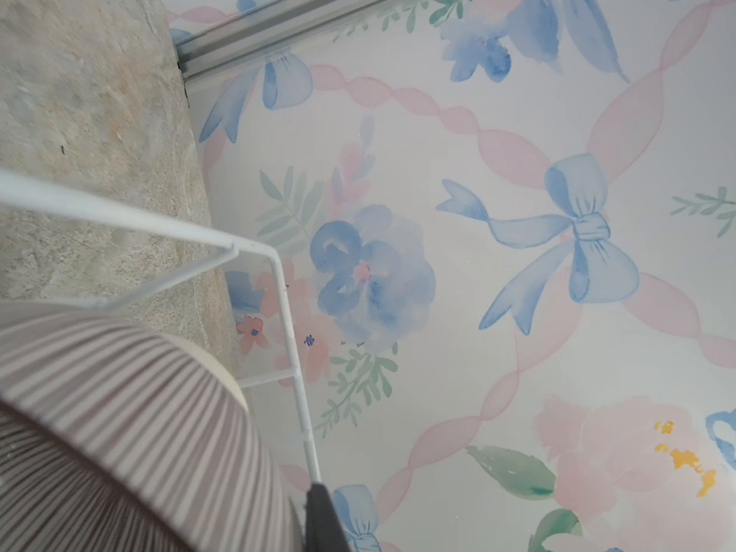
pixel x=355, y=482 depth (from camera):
48.7cm.
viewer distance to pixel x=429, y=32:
45.6cm.
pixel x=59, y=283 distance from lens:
17.8cm.
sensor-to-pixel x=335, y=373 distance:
48.1cm.
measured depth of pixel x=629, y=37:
45.1cm.
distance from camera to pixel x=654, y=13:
44.9cm.
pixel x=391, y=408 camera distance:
47.9cm.
